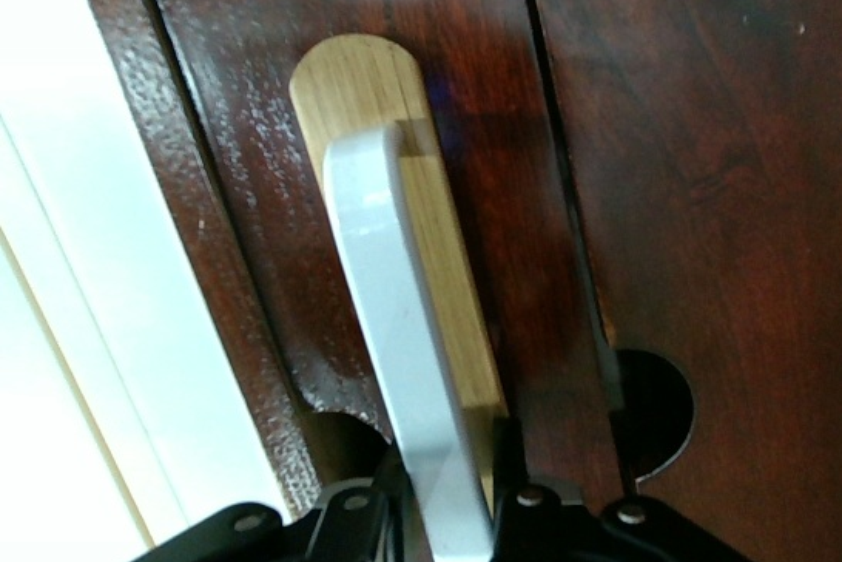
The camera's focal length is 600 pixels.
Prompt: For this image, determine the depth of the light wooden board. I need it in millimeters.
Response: Close to 130 mm.

